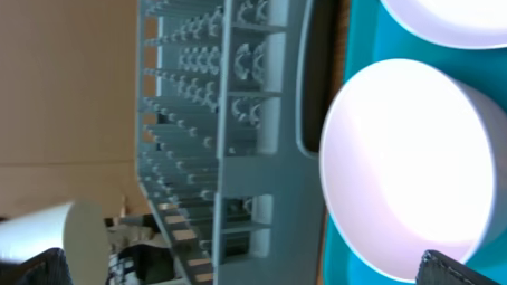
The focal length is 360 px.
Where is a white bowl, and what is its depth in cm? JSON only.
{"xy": [424, 164], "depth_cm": 22.8}
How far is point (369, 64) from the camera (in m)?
0.27
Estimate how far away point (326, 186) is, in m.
0.25
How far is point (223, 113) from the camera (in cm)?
28.6
